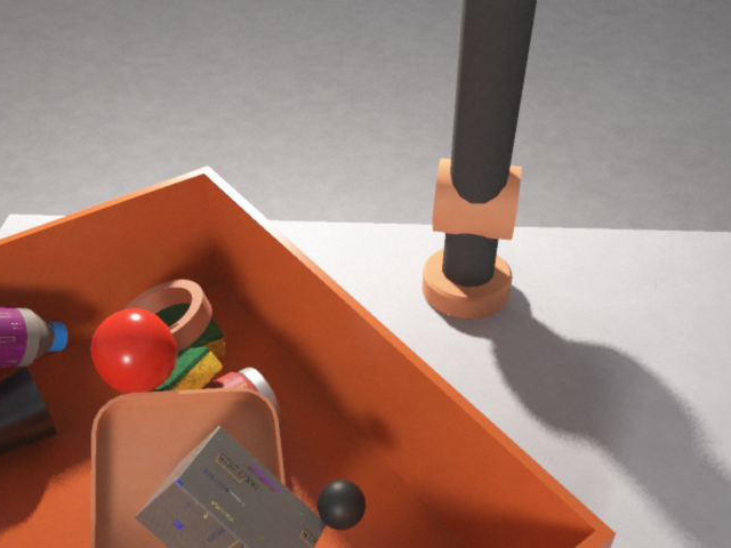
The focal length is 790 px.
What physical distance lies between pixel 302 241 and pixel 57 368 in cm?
36.1

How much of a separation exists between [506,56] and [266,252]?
0.322 m

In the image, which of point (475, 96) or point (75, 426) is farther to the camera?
point (75, 426)

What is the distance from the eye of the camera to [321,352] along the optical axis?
2.732 feet

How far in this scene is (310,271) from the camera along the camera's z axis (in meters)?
0.778

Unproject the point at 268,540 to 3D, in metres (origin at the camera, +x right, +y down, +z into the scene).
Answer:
(-0.074, 0.204, 0.602)

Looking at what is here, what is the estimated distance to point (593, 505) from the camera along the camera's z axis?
769 millimetres

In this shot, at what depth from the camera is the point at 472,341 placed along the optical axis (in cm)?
94.3

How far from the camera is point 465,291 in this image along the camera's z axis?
3.149 ft

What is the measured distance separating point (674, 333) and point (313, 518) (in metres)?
0.539

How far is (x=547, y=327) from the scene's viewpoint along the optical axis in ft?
3.162

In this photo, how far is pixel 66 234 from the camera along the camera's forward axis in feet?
2.766

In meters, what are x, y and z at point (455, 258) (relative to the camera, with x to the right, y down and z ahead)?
(0.108, -0.019, 0.949)

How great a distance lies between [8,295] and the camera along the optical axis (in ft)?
2.750

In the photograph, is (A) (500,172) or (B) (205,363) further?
(A) (500,172)

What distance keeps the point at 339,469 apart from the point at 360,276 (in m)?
0.309

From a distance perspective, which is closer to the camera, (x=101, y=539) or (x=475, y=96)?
(x=101, y=539)
